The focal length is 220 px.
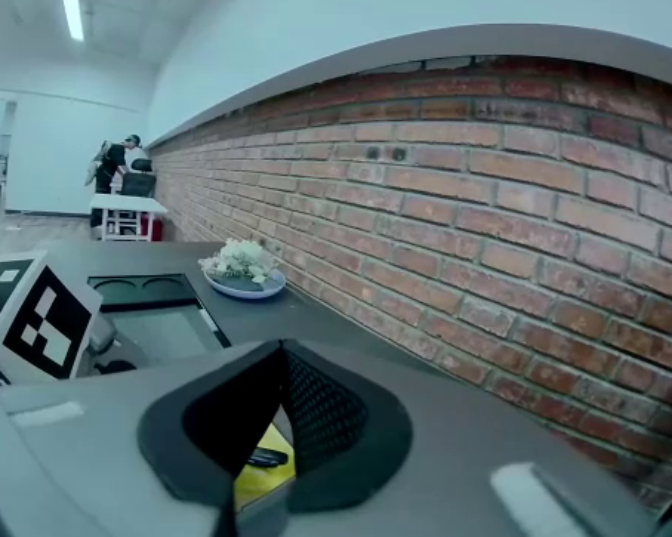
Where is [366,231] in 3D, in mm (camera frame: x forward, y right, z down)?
(590, 81, -96)

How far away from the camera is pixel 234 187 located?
96.6cm

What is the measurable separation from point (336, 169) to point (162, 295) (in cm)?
55.3

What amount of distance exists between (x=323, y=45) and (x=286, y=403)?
731 mm

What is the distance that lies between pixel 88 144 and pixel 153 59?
1.929 meters

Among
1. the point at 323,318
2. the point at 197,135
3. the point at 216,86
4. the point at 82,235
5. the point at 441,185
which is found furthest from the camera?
the point at 82,235

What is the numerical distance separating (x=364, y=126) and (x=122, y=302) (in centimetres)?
68.9

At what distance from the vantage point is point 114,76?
1764 millimetres

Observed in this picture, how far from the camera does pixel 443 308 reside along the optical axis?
49.5cm

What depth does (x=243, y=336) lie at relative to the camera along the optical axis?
0.431m

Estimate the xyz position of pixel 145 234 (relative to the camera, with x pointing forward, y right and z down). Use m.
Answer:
(1.462, -1.600, -0.248)

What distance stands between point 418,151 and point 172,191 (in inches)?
85.41

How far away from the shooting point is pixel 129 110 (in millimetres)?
2220

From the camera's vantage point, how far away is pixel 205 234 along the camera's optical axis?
3.969 ft

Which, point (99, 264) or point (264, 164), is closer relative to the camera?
point (99, 264)

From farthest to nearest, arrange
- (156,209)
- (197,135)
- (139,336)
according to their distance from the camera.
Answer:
(156,209)
(197,135)
(139,336)

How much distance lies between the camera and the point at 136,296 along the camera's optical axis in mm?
298

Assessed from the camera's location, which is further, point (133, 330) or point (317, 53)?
point (317, 53)

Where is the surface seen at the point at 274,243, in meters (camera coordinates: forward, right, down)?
(0.809, -0.227, -0.092)

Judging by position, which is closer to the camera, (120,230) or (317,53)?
(317,53)

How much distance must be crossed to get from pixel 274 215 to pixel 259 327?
467 millimetres

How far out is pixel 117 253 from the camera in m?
0.532

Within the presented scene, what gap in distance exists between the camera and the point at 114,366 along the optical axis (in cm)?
12.9
